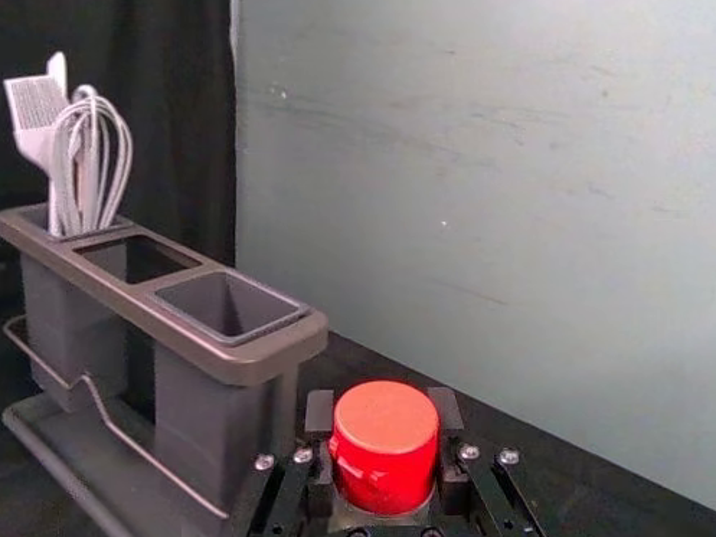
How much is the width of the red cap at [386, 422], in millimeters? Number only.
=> 24
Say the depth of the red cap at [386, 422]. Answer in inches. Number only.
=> 5.2
